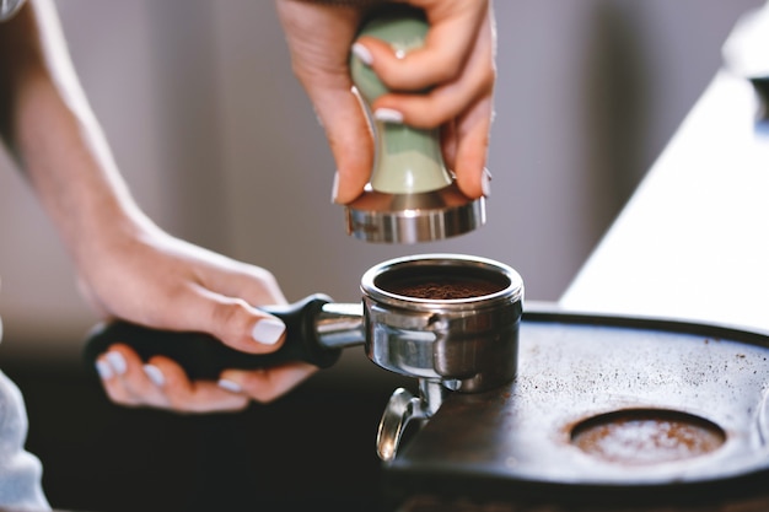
**Question:** Looking at this photo, what's the depth of the black portafilter handle at (214,350)? Use centimeters.
**Answer:** 70 cm

**Question:** Kindly provide the distance between the black portafilter handle at (214,350) and the green tamper handle at (397,139). Use centimeters.
**Answer:** 17 cm

**Question:** Camera distance of the coffee tamper at (404,161)? Use centimeters.
**Answer:** 58 cm

**Question:** Can you tell me whether the point at (166,380) or the point at (476,429) is closer to the camera?
**Answer:** The point at (476,429)

**Question:** Find the real distance, not the image one, between the coffee tamper at (404,161) and the point at (703,303). Use centimeters.
**Answer:** 19 cm

**Question:** Quick one: depth of the point at (703,303)? Use centimeters.
**Answer:** 70 cm

**Question:** Report the depth value at the green tamper handle at (397,139). Use centimeters.
**Answer:** 58 cm

